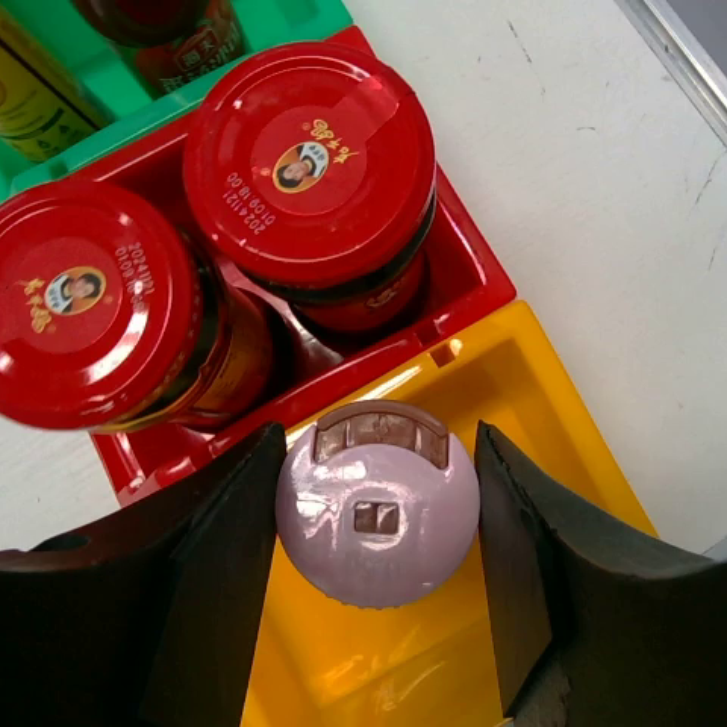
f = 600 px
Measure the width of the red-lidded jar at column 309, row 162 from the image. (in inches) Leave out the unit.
2.7

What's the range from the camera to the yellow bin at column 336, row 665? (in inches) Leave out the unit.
10.4

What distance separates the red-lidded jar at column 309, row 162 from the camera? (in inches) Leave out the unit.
6.0

